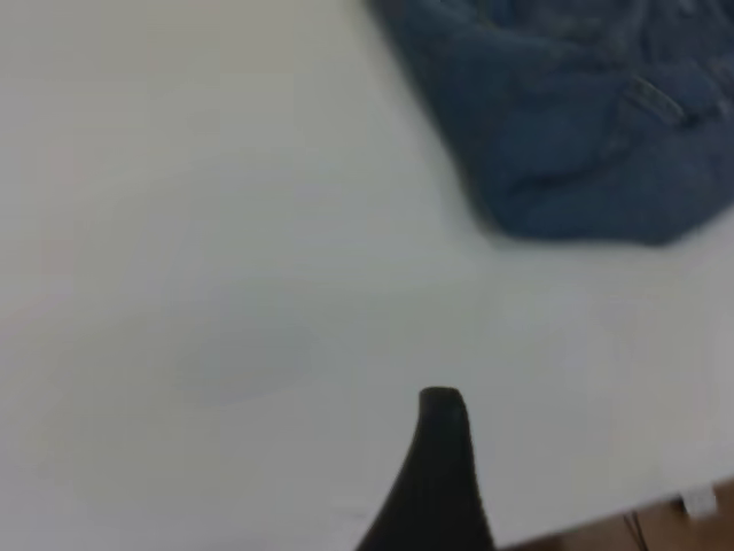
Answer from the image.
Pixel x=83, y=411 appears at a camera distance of 15.2 inches.
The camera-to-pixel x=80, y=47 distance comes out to 19.1 inches.
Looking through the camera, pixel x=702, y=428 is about 16.6 inches away.
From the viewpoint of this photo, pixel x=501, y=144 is 18.3 inches away.
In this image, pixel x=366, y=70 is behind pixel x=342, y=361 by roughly 3.5 inches.
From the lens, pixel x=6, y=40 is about 19.0 inches away.
